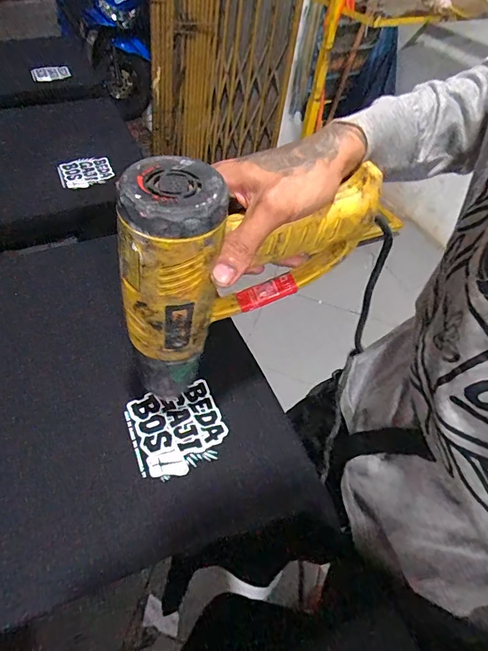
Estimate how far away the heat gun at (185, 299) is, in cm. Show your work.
Edges: (116, 213), (381, 213)
True size: about 21.3 cm
Apparent size = 381 - 116 = 265 px
Focal length: about 410 px
Depth = focal length * true size / apparent size = 410 * 21.3 / 265 = 33.0 cm
